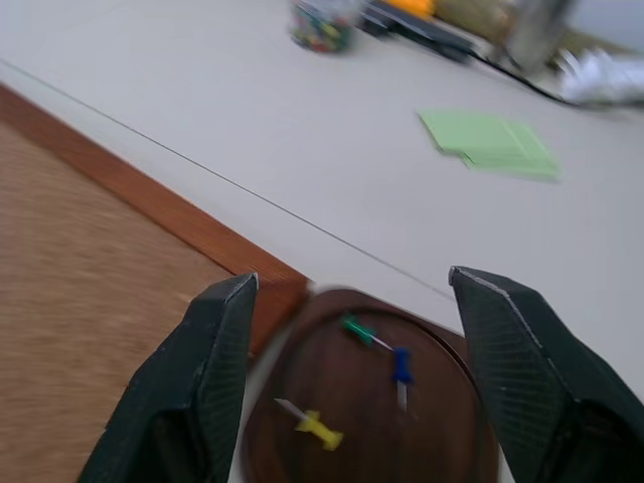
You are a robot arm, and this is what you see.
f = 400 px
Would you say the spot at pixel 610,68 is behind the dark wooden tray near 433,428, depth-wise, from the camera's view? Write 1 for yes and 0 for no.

1

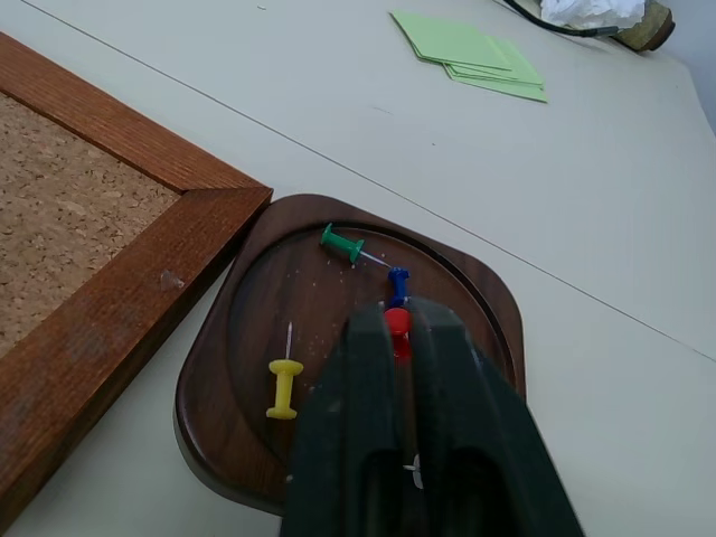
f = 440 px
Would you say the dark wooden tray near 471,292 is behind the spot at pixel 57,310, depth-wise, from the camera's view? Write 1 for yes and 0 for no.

1

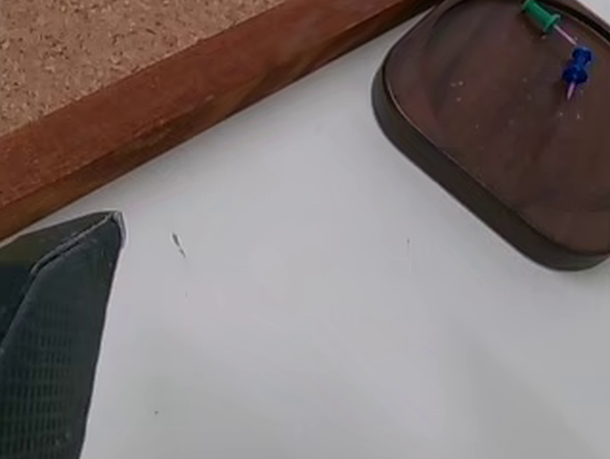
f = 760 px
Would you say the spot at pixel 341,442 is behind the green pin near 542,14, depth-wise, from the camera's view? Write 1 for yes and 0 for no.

0

